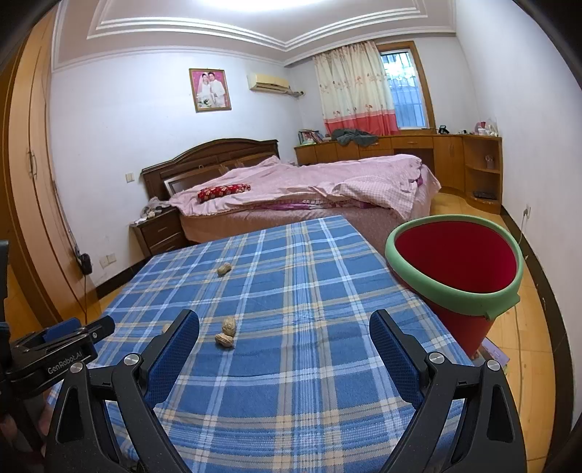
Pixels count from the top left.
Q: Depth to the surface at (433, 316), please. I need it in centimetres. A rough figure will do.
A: Around 20 cm
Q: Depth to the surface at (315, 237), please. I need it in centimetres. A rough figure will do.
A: Around 48 cm
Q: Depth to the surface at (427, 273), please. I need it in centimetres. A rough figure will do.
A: Around 40 cm
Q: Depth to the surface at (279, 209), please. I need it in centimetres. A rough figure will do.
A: Around 119 cm
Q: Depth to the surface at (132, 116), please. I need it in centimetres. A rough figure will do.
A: Around 160 cm
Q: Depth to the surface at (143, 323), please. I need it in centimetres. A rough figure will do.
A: Around 30 cm
